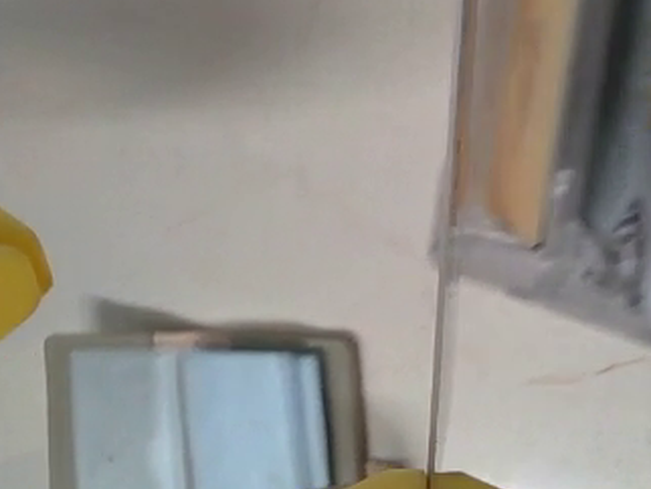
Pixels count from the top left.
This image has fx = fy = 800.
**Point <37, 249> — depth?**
18.8 centimetres

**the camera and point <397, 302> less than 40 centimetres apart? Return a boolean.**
true

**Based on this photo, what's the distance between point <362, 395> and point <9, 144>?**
25.0 centimetres

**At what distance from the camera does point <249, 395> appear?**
28.7 centimetres

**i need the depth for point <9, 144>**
42.0 centimetres

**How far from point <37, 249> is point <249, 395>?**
11.8 centimetres

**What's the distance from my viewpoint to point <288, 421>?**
27.6 centimetres

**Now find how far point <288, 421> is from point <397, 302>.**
5.9 centimetres

